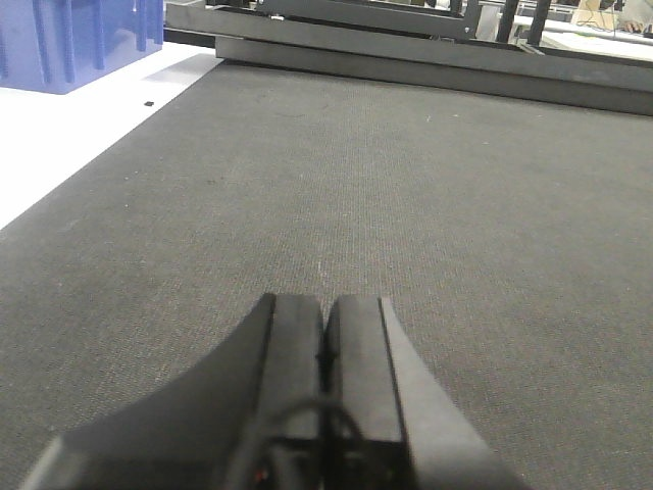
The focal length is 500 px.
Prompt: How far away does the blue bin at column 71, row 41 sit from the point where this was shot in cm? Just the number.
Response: 73.6

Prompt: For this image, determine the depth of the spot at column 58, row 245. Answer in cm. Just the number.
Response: 36.7

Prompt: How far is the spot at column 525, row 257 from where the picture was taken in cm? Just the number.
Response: 42.1

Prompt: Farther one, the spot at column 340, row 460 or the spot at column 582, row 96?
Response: spot at column 582, row 96

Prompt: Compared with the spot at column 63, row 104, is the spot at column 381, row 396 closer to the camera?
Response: Yes

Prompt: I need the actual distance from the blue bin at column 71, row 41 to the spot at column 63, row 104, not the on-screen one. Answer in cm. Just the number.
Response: 10.5

